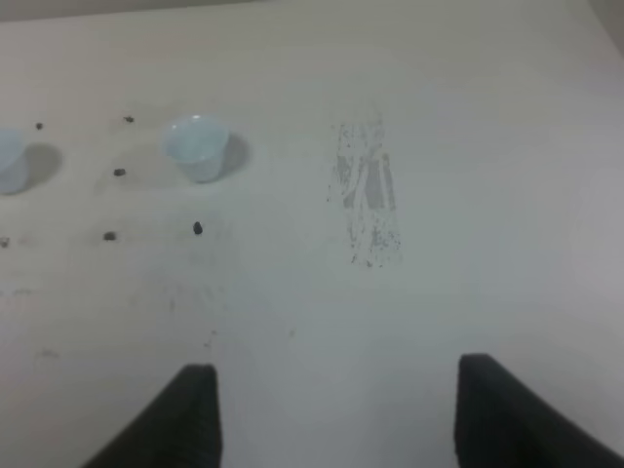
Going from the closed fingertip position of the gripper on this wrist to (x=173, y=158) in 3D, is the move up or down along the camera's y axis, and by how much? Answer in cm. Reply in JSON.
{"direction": "up", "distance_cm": 9.4}

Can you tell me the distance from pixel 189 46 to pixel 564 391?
0.589 meters

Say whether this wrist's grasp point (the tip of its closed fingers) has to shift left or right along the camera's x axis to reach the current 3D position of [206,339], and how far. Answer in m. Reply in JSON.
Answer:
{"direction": "left", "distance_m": 0.075}

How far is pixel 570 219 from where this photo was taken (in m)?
0.448

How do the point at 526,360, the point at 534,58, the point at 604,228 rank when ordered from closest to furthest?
the point at 526,360 → the point at 604,228 → the point at 534,58

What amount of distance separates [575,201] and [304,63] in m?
0.290

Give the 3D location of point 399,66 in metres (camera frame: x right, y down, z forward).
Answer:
(0.088, -0.168, 0.580)

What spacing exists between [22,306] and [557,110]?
0.467 metres

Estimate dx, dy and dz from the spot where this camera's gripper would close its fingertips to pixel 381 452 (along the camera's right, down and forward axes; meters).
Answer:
(0.037, 0.095, 0.226)

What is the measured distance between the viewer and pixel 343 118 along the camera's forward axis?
53.7cm

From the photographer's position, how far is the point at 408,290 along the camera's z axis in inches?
16.38

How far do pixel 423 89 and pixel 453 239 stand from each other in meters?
0.182

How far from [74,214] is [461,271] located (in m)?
0.311

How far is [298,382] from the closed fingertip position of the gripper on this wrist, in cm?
26.5

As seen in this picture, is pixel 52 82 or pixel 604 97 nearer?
pixel 604 97

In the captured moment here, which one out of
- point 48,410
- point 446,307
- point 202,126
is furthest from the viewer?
point 202,126

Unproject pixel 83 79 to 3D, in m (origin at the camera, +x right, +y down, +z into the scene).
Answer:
(-0.229, -0.161, 0.601)

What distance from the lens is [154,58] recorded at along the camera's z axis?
2.021 feet

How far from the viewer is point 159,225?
0.471 meters

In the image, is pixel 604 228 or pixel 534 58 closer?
pixel 604 228

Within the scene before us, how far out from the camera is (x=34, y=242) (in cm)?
46.9

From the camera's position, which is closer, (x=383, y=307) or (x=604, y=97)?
(x=383, y=307)

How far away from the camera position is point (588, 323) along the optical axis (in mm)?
392

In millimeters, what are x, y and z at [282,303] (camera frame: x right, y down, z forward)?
(-20, 47, 416)

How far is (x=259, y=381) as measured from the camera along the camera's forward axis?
14.94 inches

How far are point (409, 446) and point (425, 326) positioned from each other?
0.082 m

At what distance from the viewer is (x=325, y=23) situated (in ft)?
2.086
